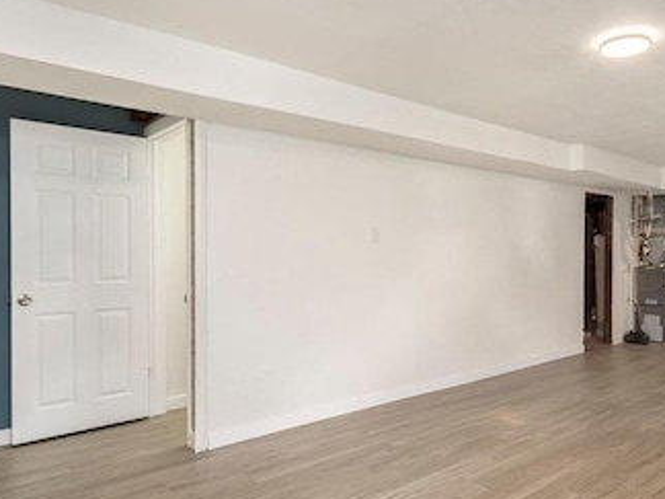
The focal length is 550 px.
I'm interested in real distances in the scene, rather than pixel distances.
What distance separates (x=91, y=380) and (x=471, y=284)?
335cm

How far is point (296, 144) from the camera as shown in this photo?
171 inches

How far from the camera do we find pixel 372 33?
3.00 metres

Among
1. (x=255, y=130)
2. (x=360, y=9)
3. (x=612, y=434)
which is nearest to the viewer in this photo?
(x=360, y=9)

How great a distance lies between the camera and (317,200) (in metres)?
4.42

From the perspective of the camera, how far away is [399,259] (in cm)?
487

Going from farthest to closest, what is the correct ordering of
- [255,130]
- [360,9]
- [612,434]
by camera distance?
[255,130] → [612,434] → [360,9]

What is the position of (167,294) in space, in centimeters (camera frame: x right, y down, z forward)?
(-135, 41, 509)

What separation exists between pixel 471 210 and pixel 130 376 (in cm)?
336

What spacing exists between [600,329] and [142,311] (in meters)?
6.06

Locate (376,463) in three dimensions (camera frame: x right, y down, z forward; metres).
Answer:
(0.29, 1.31, 3.27)

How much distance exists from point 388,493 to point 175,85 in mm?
2488

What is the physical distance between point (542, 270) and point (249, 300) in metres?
3.68

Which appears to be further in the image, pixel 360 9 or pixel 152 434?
pixel 152 434

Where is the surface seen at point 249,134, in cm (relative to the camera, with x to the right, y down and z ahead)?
(-53, -80, 414)

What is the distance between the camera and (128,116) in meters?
4.65

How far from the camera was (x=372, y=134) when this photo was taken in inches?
162

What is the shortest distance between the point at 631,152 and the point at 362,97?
3688 mm

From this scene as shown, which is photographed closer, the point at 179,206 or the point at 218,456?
the point at 218,456

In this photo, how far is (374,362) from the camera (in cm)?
464

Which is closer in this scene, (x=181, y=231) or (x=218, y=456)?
(x=218, y=456)

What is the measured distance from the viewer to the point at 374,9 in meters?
2.72

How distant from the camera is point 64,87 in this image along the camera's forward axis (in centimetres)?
336
